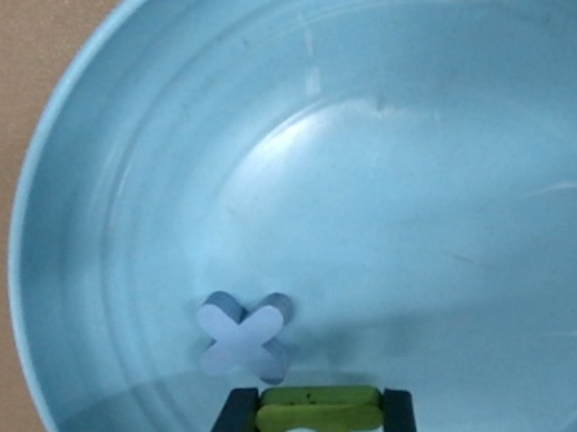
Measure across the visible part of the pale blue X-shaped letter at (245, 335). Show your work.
Physical size ≈ 2.1 cm
Edge pixels: (204, 331), (281, 339)
Size in pixels = √((281 - 204)² + (339 - 331)²) = 77 px
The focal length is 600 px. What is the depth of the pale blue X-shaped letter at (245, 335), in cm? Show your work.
Depth = focal length · physical size / size in pixels = 600 · 2.1 / 77 = 16.4 cm
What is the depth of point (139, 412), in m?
0.172
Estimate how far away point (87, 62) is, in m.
0.128
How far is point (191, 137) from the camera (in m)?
0.151
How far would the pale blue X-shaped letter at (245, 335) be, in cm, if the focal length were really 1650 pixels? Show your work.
Depth = focal length · physical size / size in pixels = 1650 · 2.1 / 77 = 45.0 cm
